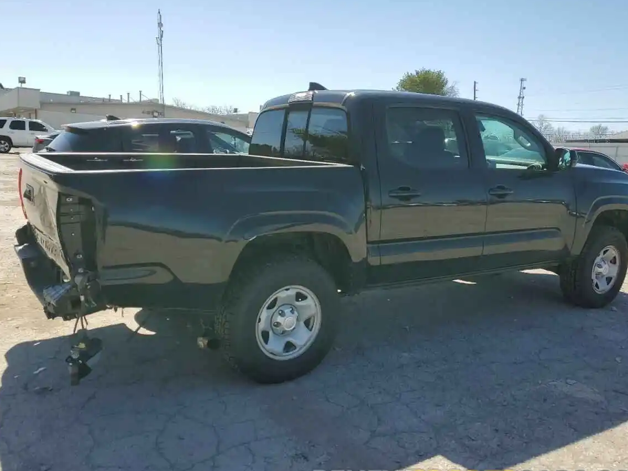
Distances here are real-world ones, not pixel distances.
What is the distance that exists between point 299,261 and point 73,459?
1.77 metres

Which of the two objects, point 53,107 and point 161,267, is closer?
point 161,267

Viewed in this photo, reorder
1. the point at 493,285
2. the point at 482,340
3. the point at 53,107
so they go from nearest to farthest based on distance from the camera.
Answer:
the point at 482,340
the point at 493,285
the point at 53,107

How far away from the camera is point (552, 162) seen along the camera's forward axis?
5.15 metres

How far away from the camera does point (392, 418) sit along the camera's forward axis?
132 inches

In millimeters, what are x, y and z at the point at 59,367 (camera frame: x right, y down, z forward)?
(-1831, 953, 3902)

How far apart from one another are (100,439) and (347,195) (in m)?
2.17

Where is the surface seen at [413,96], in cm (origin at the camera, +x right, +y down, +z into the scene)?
(82, -114, 443)

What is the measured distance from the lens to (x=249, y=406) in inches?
135

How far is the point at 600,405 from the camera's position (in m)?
3.56

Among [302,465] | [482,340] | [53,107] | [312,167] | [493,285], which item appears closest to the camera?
[302,465]

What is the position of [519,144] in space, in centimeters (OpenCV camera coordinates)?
(194, -86, 509)

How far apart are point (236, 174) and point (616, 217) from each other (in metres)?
4.52

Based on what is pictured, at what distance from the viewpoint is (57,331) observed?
4.60m

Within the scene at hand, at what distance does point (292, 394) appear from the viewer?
3.61 meters

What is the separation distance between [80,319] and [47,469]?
901 millimetres

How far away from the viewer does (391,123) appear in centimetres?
423

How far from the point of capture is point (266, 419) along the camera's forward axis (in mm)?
3276

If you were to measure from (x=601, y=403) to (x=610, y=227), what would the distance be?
265 centimetres

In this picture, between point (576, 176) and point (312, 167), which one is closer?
point (312, 167)

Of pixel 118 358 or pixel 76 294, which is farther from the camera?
pixel 118 358

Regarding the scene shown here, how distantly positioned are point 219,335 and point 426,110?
2.47 metres

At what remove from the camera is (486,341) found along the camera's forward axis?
4.67m
